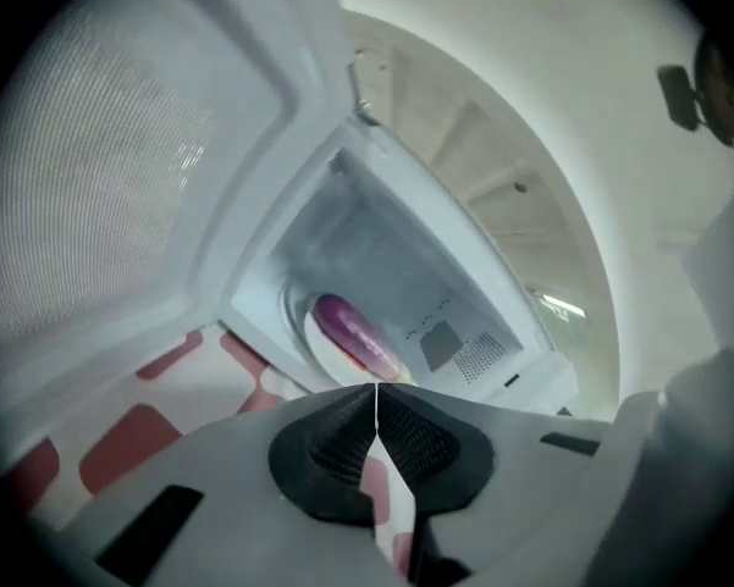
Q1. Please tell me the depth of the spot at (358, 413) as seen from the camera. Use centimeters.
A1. About 8.6cm from the camera.

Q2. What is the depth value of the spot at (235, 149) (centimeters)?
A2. The spot at (235, 149) sits about 7.0cm away.

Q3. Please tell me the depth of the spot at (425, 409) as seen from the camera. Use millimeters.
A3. It's roughly 71mm from the lens.

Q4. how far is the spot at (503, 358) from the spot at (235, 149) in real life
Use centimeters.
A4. About 30.2cm, straight-line.

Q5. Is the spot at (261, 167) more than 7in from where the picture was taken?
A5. no

